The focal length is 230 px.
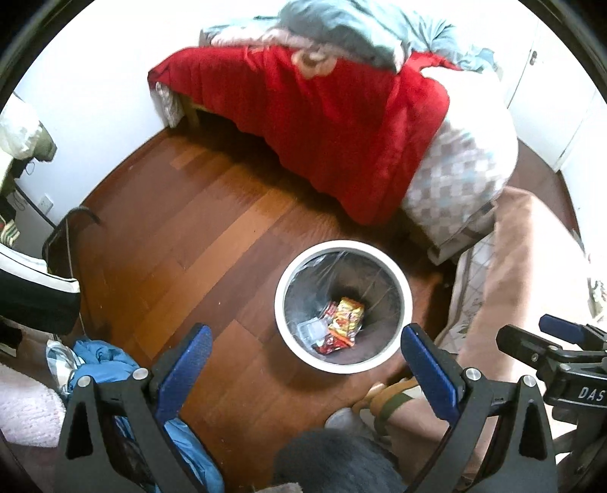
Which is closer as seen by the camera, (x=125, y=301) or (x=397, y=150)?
(x=397, y=150)

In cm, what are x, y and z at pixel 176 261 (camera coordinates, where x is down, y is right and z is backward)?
(1.2, -45.6, -73.6)

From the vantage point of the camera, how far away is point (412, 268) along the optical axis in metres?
0.732

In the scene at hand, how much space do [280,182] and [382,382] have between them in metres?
0.802

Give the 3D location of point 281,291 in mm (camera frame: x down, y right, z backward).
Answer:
(60, -44, -413)

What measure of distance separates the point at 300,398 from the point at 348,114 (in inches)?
29.71

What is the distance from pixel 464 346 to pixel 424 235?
0.481 m

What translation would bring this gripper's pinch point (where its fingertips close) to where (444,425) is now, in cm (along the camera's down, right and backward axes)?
(18.0, 17.7, -6.9)

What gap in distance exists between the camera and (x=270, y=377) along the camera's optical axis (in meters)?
0.579

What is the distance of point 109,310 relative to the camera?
2.090ft

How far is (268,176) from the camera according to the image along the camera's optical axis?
913 millimetres

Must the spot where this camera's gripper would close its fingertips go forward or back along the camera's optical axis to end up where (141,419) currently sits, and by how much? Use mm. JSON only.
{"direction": "back", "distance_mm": 88}

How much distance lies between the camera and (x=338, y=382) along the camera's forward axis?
575mm

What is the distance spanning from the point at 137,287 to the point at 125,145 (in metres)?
0.880

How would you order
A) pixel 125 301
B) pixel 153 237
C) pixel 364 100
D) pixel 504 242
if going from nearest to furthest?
pixel 504 242 < pixel 364 100 < pixel 125 301 < pixel 153 237

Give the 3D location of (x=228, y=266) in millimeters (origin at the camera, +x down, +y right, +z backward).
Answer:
(27, -250, -731)

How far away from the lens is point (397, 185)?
0.554 meters

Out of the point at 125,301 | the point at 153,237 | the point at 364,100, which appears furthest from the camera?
the point at 153,237

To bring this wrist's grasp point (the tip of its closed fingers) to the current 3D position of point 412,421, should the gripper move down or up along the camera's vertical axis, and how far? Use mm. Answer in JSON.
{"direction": "down", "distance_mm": 189}

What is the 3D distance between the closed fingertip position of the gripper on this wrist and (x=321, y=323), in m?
0.484

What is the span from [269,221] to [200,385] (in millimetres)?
587

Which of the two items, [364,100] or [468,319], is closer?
[468,319]

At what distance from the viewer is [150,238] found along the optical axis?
0.777 metres

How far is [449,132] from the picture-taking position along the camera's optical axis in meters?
0.387

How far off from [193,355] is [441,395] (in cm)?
10.1

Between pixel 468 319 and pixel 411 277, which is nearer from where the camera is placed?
pixel 468 319

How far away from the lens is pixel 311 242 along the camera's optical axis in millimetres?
772
